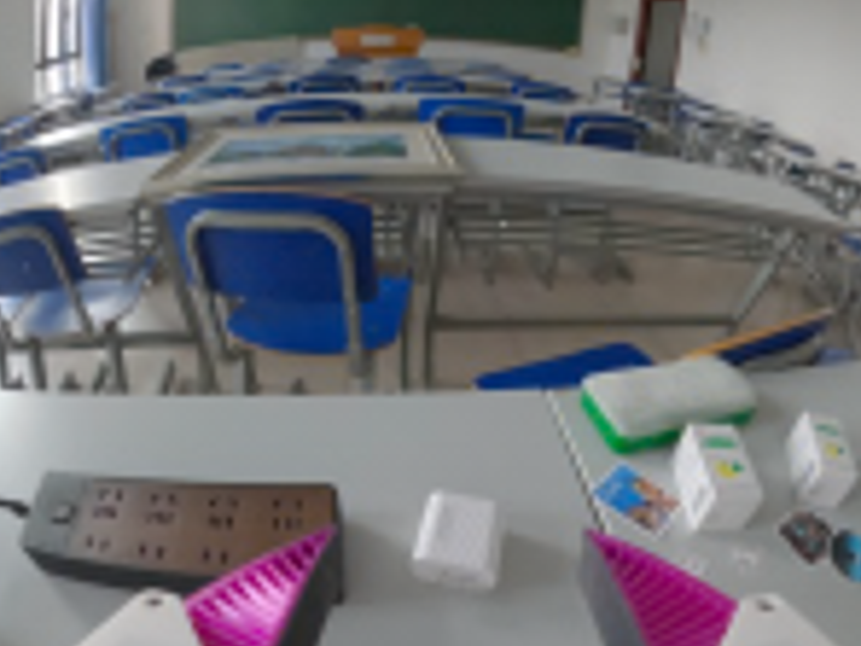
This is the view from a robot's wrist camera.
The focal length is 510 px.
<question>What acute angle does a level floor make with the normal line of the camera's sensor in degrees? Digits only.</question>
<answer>33</answer>
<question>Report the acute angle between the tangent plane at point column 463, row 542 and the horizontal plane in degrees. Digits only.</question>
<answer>6</answer>
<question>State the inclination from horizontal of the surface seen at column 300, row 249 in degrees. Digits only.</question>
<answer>80</answer>
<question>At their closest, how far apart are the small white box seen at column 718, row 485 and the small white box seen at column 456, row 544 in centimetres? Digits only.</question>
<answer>13.7</answer>
